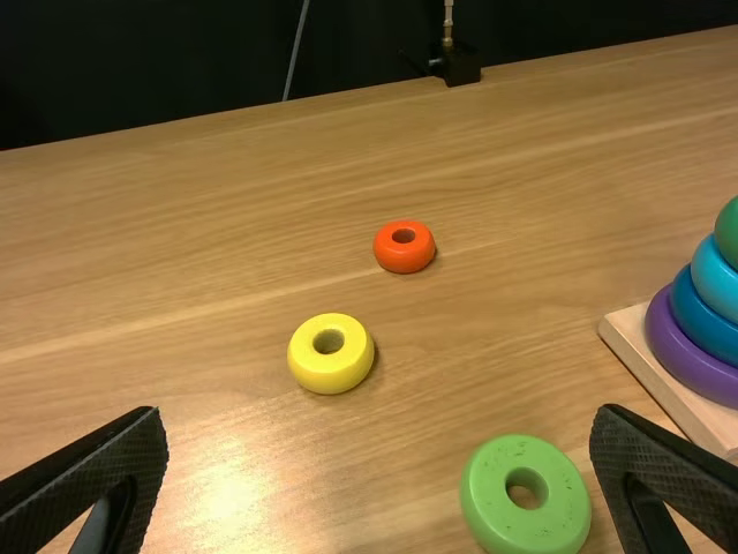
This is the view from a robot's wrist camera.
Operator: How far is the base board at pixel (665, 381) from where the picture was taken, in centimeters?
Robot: 21.6 cm
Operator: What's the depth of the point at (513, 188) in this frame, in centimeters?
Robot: 38.7 cm
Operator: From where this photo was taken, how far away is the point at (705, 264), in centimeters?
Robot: 19.5 cm
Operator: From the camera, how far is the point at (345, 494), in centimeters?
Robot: 20.8 cm
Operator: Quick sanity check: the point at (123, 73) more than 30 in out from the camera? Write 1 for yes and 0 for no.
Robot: 0
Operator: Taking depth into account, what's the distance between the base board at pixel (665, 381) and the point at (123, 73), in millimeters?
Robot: 694 mm
